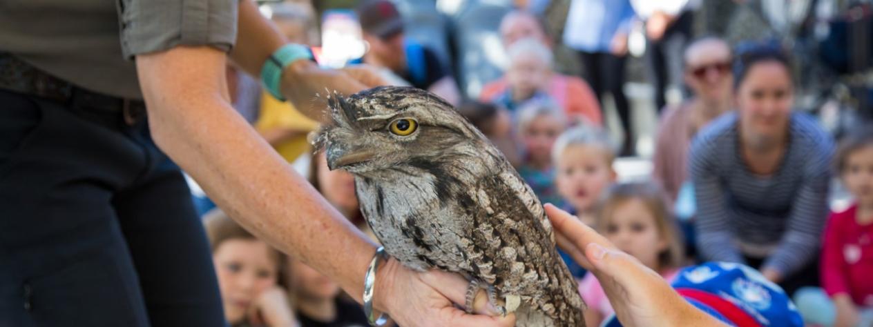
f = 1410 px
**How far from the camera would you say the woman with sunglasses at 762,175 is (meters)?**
3.15

